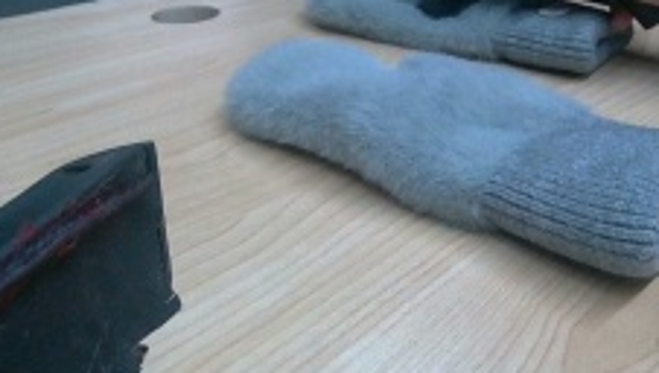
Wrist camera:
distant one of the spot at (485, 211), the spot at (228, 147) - the spot at (228, 147)
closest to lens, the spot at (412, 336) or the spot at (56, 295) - the spot at (56, 295)
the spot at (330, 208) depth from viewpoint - 24.9 centimetres
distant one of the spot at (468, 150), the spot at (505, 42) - the spot at (505, 42)
